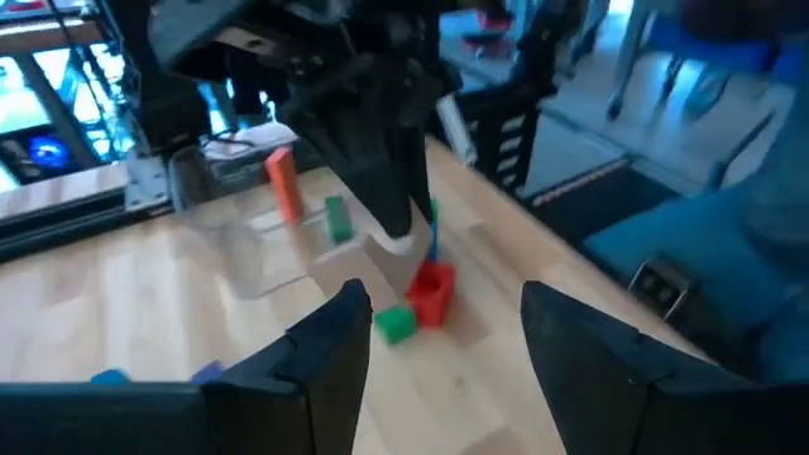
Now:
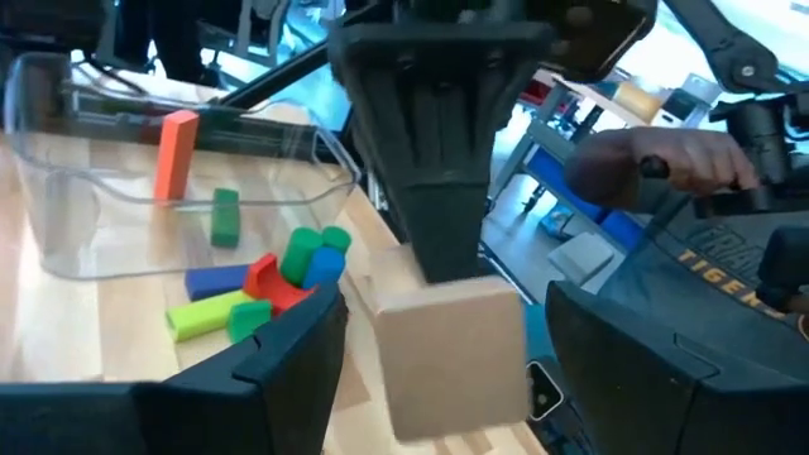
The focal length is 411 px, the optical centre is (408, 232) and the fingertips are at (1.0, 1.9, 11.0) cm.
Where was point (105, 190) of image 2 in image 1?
[246, 231]
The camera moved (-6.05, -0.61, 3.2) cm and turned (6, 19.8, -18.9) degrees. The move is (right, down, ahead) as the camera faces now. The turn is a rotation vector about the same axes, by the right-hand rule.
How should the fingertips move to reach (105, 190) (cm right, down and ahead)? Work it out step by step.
Same point in image 1: (246, 231)
Lens distortion: small
Without the rotation = (246, 231) rotated by (-6, -19.8, 18.9) degrees = (55, 187)
Shift in x = 55 - 105 = -50 px
Pixels from centre = 55 - 408 = -353 px
Depth = (focal length · move right - pixels from centre · move ahead) / shift = (411 · (-6.05) - (-353) · 3.2) / (-50) = (-2486.55 - (-1129.6)) / (-50) = -1356.95 / (-50) = 27.1 cm
Right of the camera ≈ -20.2 cm
Down from the camera ≈ -2.8 cm
Offset = (right, down, depth) - fingertips = (-20.2, -2.8, 27.1) - (1.0, 1.9, 11.0) = (-21.2, -4.7, 16.1) cm
Would the fingertips close on that exact spot? no
